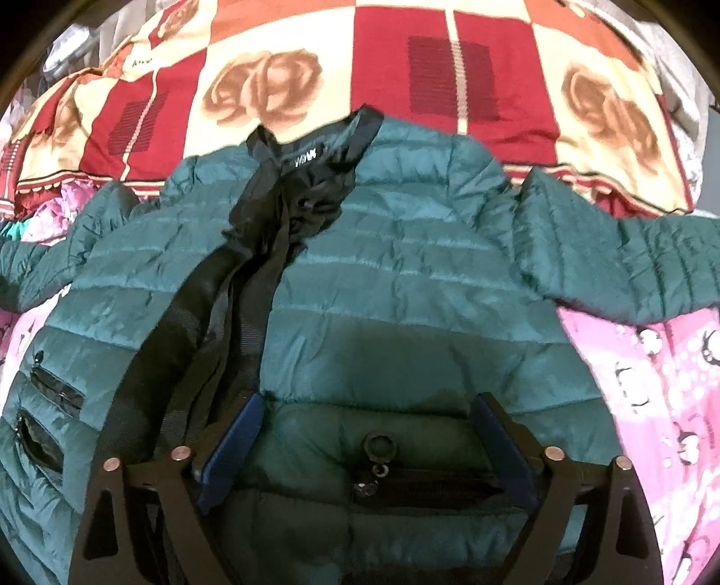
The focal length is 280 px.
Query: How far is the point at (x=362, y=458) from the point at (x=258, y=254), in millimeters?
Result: The distance is about 141 mm.
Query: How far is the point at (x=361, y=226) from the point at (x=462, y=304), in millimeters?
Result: The distance is about 111 mm.
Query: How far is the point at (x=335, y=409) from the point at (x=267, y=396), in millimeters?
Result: The distance is about 29 mm.
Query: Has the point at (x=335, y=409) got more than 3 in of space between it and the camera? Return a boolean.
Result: True
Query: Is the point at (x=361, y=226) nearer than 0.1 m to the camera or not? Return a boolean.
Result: False
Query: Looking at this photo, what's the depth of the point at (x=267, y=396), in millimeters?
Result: It's 107 mm away.
